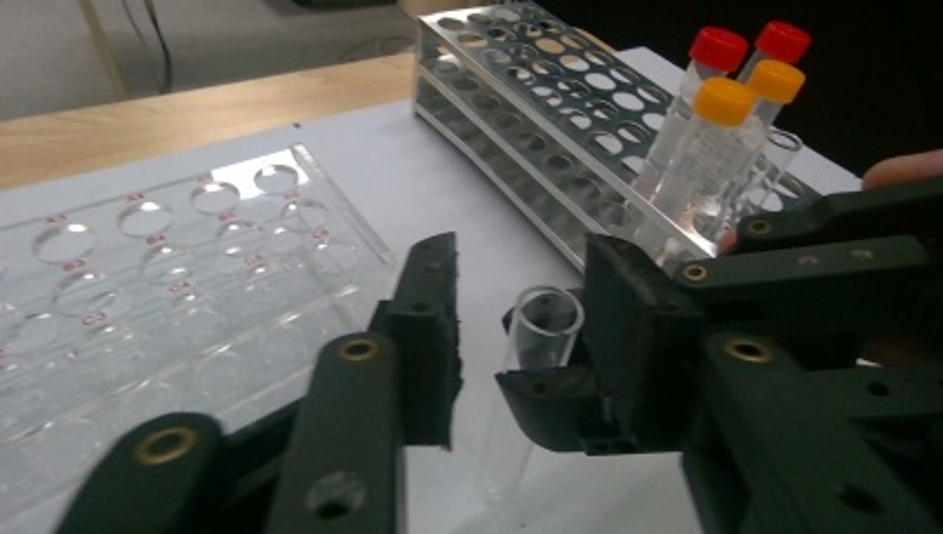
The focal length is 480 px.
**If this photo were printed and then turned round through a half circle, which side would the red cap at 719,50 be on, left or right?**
left

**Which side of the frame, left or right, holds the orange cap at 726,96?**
right

